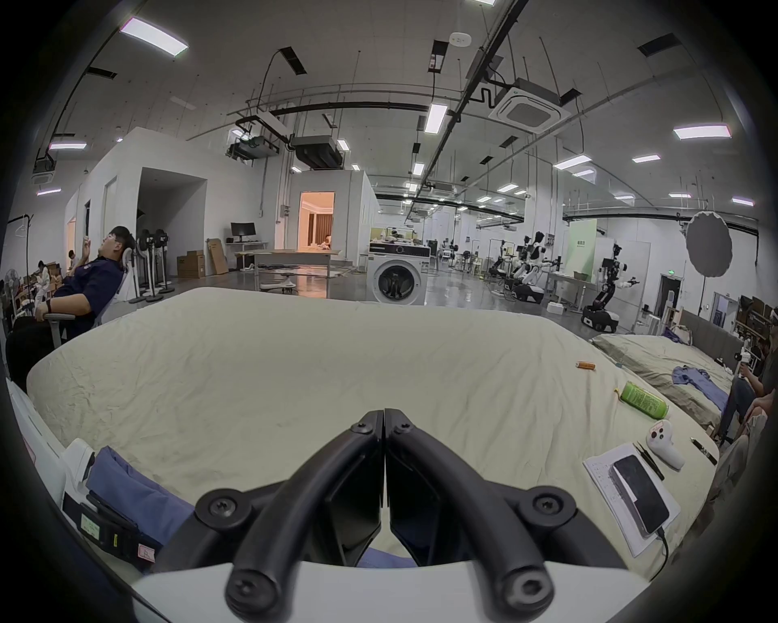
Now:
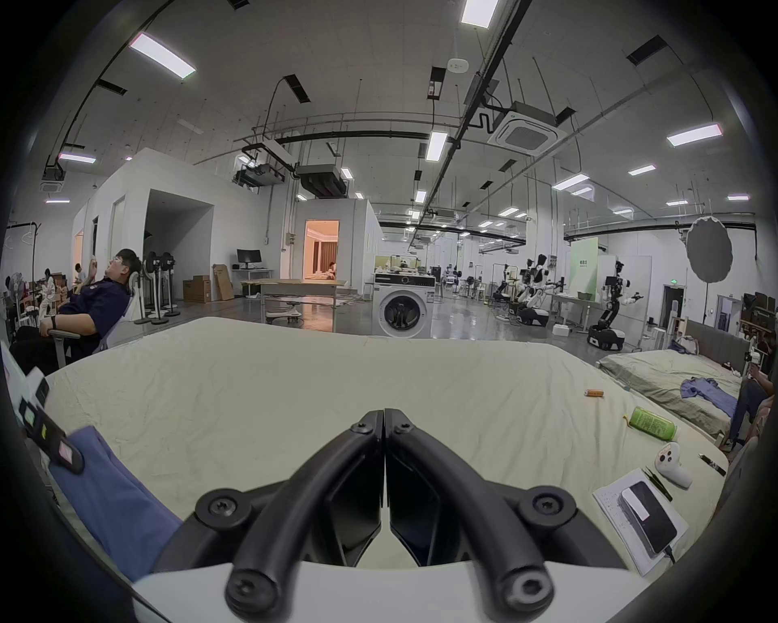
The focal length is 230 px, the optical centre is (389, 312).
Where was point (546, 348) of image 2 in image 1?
[539, 320]
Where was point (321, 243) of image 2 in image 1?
[316, 216]
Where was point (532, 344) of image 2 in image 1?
[525, 316]
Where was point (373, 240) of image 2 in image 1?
[369, 212]
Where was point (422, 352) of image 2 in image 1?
[413, 316]
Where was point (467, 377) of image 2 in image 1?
[457, 341]
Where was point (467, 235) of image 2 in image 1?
[465, 209]
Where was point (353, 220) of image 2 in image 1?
[349, 192]
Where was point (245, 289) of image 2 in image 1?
[239, 261]
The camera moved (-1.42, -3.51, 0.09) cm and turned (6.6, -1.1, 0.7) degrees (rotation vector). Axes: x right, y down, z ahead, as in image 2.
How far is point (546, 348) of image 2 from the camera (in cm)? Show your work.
Same point in image 1: (539, 320)
Lens distortion: too large to triangulate
Depth by eye ≈ 97.6 cm
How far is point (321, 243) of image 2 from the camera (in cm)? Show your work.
Same point in image 1: (316, 216)
Lens distortion: too large to triangulate
Depth by eye ≈ 723.3 cm
